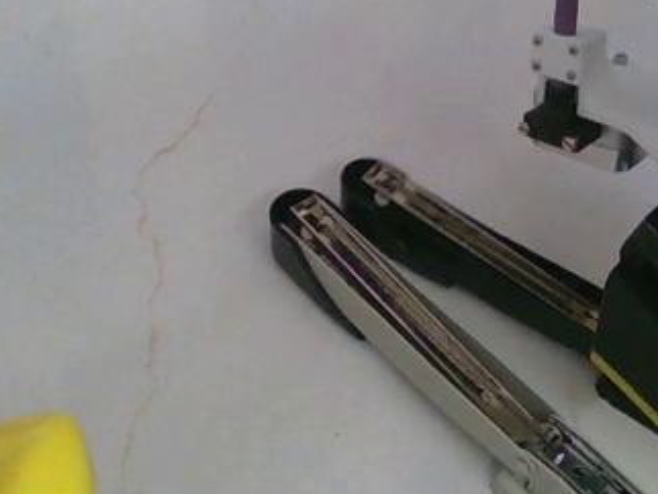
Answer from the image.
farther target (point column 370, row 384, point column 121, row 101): Point column 121, row 101.
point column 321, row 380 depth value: 32.3 centimeters.
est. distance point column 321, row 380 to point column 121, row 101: 17.5 centimeters.
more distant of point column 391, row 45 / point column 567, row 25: Point column 391, row 45.
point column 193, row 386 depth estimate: 31.8 centimeters.
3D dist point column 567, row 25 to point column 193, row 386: 19.0 centimeters.
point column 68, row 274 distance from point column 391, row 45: 20.9 centimeters.
